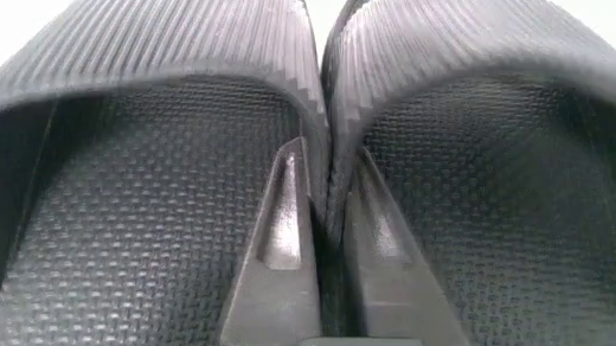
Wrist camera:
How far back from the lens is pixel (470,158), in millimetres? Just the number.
142

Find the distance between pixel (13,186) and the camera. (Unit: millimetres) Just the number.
114

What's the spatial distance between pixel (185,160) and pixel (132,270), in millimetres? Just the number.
45

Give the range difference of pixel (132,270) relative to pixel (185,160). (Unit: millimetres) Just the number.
-32

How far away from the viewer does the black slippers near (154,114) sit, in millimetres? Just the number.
139

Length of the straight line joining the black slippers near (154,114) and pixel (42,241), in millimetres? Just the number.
55

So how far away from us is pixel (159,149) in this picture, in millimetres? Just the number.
137

